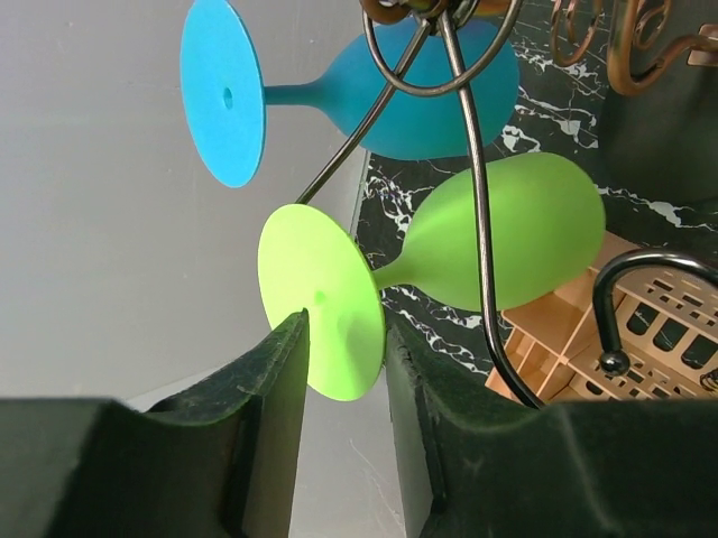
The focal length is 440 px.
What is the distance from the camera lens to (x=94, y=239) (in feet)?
1.588

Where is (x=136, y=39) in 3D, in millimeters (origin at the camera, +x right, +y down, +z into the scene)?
(-204, -221, 414)

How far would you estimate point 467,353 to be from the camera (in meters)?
0.560

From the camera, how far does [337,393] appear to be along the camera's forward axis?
16.5cm

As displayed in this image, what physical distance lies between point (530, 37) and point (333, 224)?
1.247ft

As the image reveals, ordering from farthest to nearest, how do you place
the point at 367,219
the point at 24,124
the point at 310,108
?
the point at 367,219 → the point at 310,108 → the point at 24,124

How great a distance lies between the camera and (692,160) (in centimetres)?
32.4

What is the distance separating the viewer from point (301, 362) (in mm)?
133

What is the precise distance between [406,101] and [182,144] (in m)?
0.350

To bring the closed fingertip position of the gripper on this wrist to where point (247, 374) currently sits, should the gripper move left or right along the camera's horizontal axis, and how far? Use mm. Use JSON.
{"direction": "left", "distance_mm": 20}

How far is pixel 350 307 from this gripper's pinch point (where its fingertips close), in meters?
0.007

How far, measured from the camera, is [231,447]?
60 mm

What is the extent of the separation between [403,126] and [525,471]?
21.2cm

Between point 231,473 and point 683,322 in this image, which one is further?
point 683,322

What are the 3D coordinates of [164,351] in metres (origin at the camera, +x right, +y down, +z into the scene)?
(-0.262, 0.112, 0.616)

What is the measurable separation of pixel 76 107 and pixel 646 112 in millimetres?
499

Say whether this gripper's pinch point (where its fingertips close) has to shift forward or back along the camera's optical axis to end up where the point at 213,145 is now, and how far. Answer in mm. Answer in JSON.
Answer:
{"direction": "forward", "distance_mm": 54}

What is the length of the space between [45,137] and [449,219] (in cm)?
40.9

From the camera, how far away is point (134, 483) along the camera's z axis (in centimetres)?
4.1

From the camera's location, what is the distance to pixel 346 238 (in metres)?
0.139

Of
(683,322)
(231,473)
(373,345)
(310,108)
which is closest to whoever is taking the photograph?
(231,473)

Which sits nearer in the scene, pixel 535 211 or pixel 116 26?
pixel 535 211

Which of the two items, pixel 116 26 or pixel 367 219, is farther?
pixel 367 219

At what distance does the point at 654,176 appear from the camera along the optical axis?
0.345 meters

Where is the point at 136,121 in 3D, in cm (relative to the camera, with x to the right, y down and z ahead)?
(-22.1, -15.5, 45.0)

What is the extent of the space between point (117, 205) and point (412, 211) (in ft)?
1.151

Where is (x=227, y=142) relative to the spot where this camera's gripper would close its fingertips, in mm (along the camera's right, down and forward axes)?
(-53, -76, 44)
